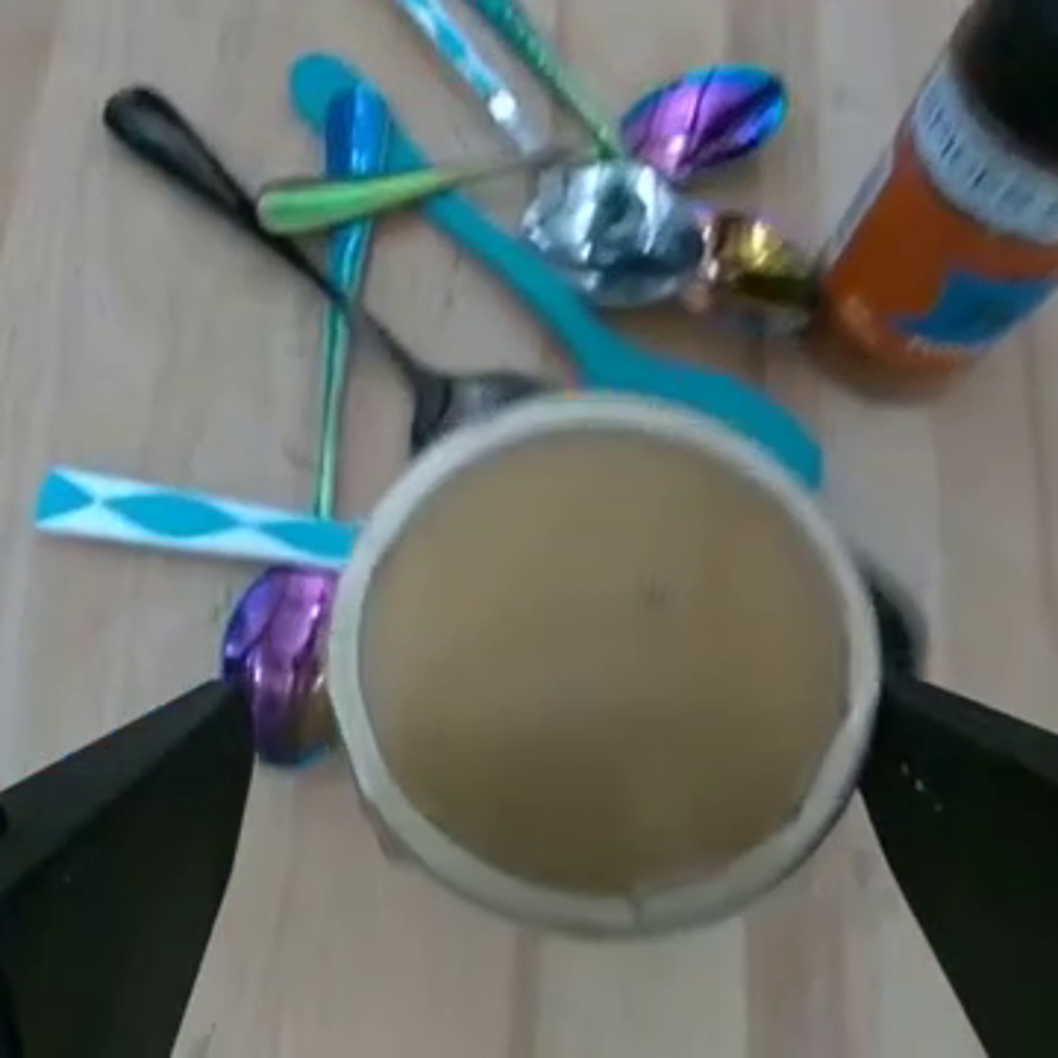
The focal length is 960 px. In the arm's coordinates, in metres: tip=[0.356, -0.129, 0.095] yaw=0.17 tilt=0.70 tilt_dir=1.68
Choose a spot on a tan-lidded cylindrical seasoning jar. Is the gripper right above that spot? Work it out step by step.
Tan-lidded cylindrical seasoning jar: at (601, 653)
Spot straight below the gripper: (542, 704)
Error right in the image ≈ 0.006 m
Error up in the image ≈ 0.004 m
Image right, in the arm's axes = (cos(yaw), sin(yaw)) = (cos(0.17), sin(0.17)) = (0.986, 0.169)
Image up, in the arm's axes = (-sin(yaw), cos(yaw)) = (-0.169, 0.986)
Move = error right × image right + error up × image up = 0.006 × (0.986, 0.169) + 0.004 × (-0.169, 0.986) = (0.005, 0.005) m
Goal = tip + move = (0.356, -0.129) + (0.005, 0.005) = (0.361, -0.124) m
Length of the move = √(0.005² + 0.005²) = 0.007 m
Lined up (within 0.02 m)? 0.007 < 0.02, so yes
